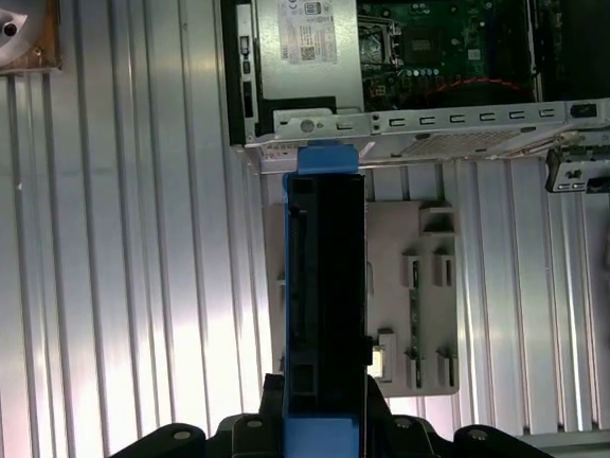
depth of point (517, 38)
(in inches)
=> 15.8 inches
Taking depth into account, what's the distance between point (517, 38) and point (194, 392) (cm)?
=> 50.0 centimeters
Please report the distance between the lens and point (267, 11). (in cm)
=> 31.1 centimeters
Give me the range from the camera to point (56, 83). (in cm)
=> 46.2 centimeters
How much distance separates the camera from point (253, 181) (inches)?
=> 18.5 inches
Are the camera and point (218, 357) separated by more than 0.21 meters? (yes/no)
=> Yes
